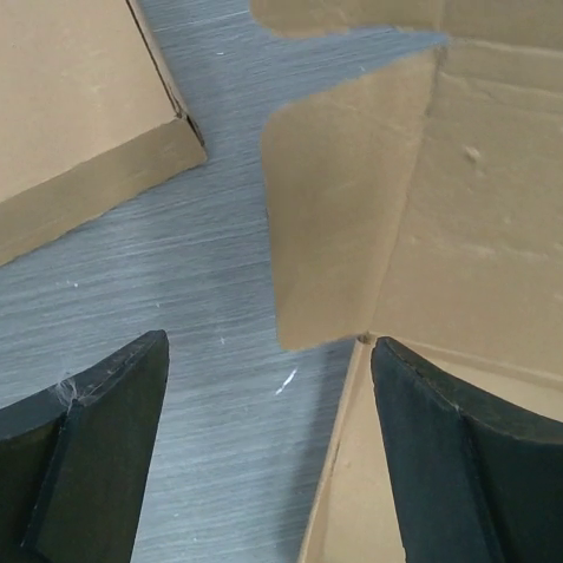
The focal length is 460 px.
distance from fingertips to the box @ (41,112)? Roughly is fine. Spell it out.
twenty-five centimetres
